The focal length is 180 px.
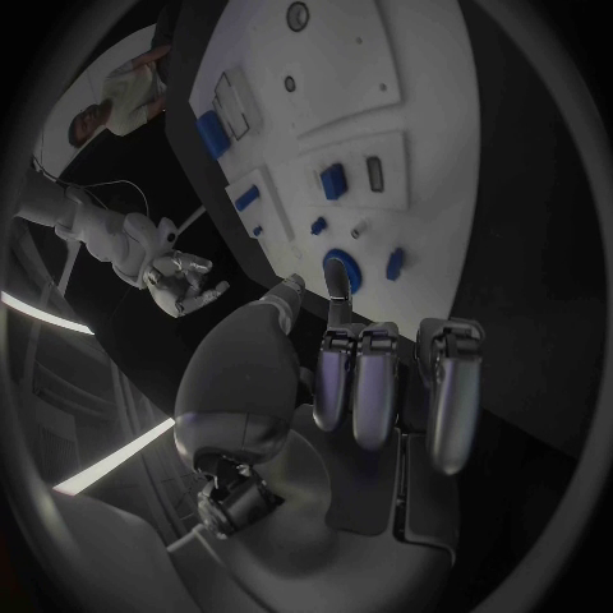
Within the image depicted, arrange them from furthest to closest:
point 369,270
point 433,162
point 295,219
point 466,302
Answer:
point 295,219 > point 369,270 > point 466,302 > point 433,162

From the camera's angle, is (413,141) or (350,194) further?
(350,194)

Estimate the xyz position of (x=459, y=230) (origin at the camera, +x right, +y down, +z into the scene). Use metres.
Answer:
(0.115, -0.047, 0.100)

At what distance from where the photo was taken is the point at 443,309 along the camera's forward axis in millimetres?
155

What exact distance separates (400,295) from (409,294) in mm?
14

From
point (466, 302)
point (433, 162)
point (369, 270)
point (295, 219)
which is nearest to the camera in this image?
point (433, 162)

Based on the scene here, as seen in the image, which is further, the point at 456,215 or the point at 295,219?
the point at 295,219

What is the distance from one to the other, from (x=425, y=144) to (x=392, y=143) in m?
0.02

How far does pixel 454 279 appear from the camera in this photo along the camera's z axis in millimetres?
127

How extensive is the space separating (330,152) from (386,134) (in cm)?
5.5

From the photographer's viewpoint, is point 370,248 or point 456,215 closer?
point 456,215

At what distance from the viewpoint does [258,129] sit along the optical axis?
0.17m

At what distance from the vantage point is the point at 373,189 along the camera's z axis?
0.422ft

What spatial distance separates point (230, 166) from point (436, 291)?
0.36m

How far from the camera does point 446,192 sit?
0.09 meters

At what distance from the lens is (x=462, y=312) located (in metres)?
0.14

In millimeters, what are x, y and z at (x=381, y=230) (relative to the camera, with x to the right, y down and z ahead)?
(72, -61, 160)

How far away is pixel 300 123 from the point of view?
0.417 ft

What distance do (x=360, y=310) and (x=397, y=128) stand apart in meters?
0.22

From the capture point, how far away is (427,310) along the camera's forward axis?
0.18 m

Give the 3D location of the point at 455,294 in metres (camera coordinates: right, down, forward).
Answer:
(0.143, -0.010, 0.136)

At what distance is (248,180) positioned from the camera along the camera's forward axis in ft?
0.78

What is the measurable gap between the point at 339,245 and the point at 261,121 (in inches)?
6.33
